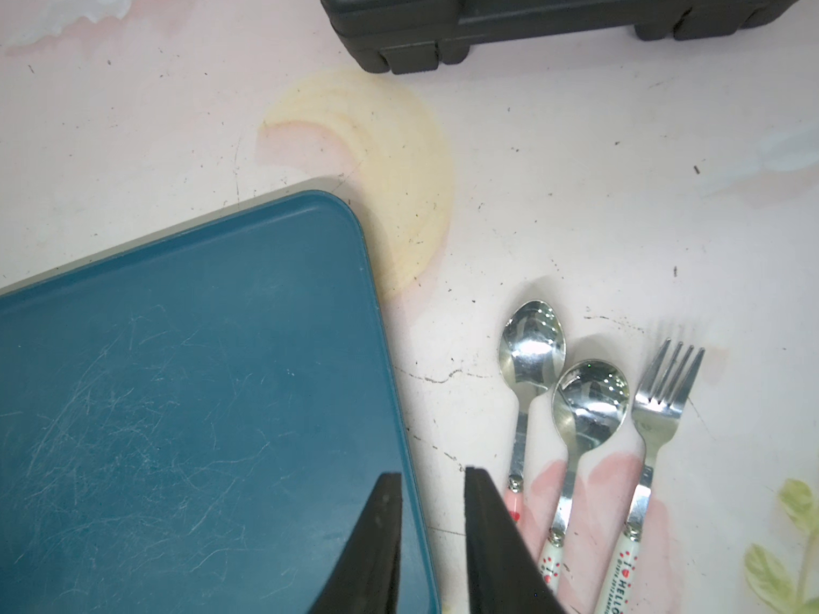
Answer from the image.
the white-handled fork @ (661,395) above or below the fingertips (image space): above
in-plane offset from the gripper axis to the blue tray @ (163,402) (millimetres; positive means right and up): -188, -94
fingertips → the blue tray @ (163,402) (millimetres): 246
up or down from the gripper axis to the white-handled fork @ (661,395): down
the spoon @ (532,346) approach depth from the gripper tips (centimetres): 9
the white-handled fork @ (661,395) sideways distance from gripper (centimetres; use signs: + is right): 13
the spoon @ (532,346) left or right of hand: right
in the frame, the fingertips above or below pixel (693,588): above
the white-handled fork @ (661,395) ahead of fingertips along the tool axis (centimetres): 9
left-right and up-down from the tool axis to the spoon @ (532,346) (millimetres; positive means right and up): 53, -23
